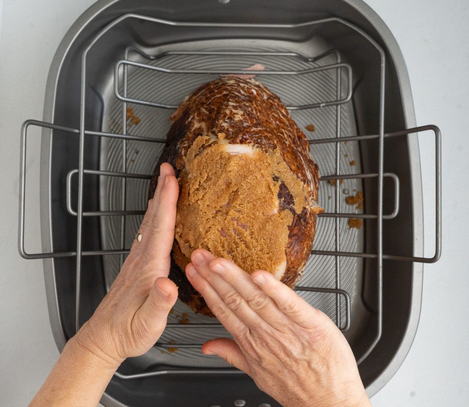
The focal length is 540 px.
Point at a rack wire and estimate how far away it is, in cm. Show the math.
Pixel: (310, 105)
Opposite edges: (21, 148), (438, 177)
Size in the image = √((438 − 21)² + (177 − 148)²) = 418 px
Physical size ≈ 37.5 cm
Distance from the camera = focal length × physical size ÷ size in the image = 540 × 37.5 ÷ 418 = 48.4 cm
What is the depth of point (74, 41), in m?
0.477
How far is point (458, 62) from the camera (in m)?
0.542
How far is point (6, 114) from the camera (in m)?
0.531
